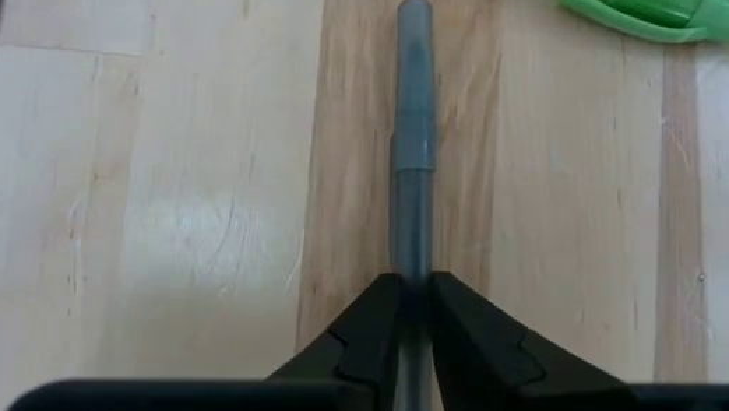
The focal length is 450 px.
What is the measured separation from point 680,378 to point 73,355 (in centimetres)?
14.0

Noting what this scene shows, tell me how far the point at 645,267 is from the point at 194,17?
0.120 metres

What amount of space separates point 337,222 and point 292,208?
11mm

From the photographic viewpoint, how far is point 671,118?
0.105 meters

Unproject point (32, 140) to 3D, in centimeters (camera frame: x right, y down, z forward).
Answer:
(-7.6, -1.5, 10.5)

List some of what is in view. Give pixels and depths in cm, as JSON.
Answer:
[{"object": "grey pen", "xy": [412, 127], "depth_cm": 10.2}]

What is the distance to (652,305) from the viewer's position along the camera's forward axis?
0.103 m

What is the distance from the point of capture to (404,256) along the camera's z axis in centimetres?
10.0

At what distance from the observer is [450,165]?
0.105m

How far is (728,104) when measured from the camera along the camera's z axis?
10.5cm

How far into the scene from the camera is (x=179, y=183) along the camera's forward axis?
10.4cm

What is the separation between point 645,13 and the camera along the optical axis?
10.5 centimetres

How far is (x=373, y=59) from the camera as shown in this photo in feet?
0.347

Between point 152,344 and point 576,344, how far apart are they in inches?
3.83

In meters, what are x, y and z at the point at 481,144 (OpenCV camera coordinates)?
(0.027, -0.014, 0.105)
